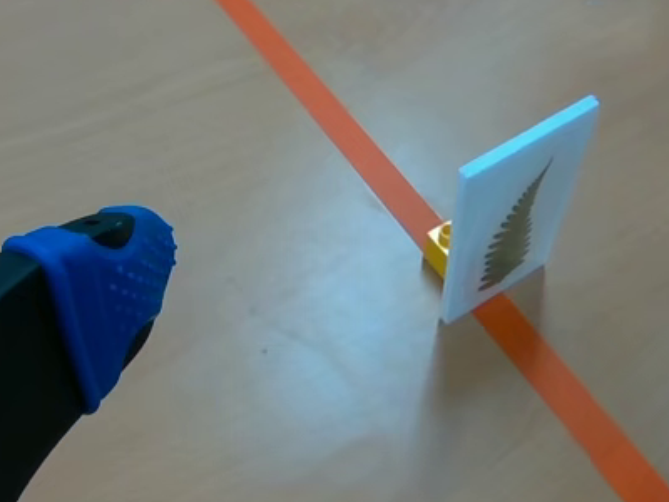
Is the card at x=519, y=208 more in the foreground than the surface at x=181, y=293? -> yep
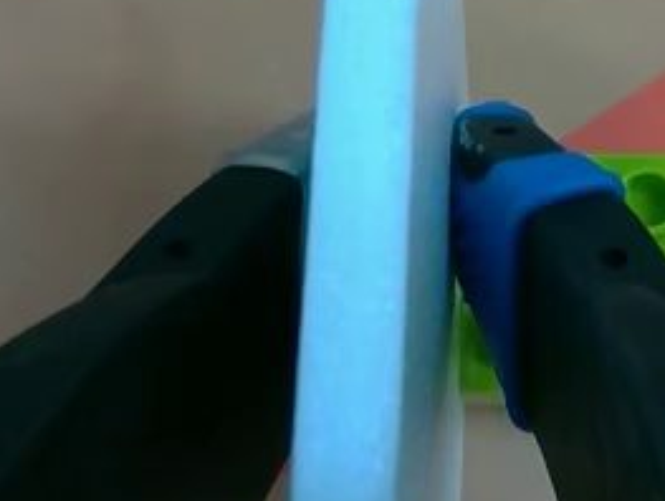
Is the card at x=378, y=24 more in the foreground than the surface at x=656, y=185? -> yep
